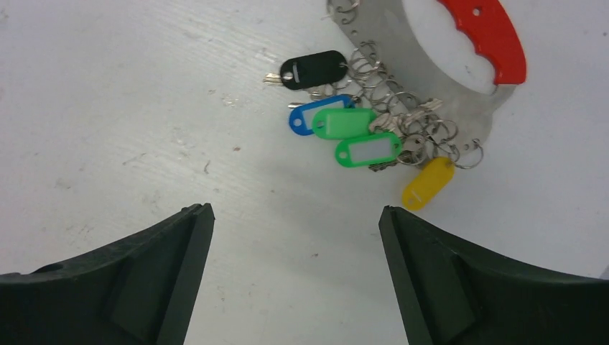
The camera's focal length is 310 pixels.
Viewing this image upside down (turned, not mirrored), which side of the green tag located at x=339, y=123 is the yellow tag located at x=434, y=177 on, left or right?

left

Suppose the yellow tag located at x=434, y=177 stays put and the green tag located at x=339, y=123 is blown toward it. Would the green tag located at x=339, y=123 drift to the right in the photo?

yes

